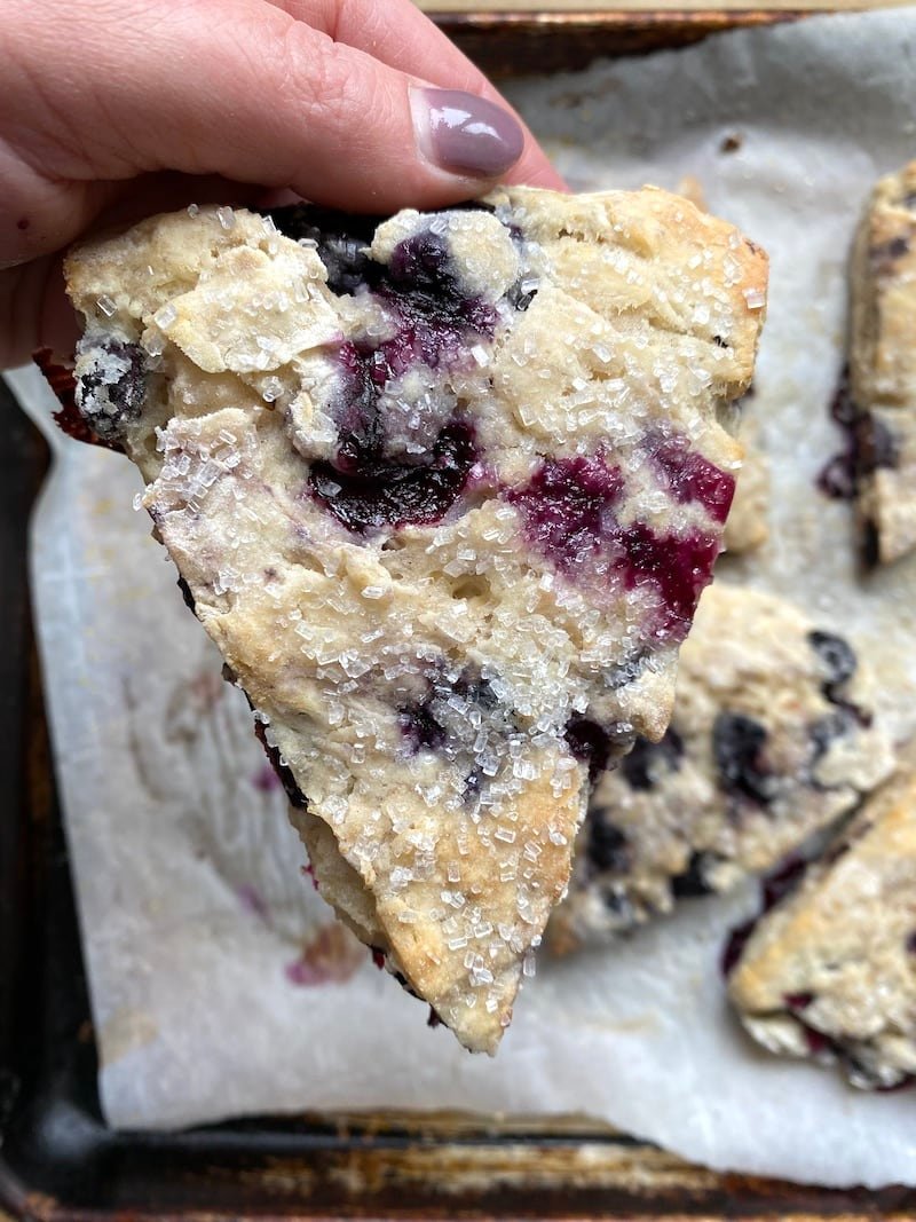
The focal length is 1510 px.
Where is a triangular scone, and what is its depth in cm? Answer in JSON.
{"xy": [434, 518], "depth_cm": 19.1}
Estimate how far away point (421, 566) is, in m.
0.190
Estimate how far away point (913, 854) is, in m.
0.285
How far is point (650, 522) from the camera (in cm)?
19.4
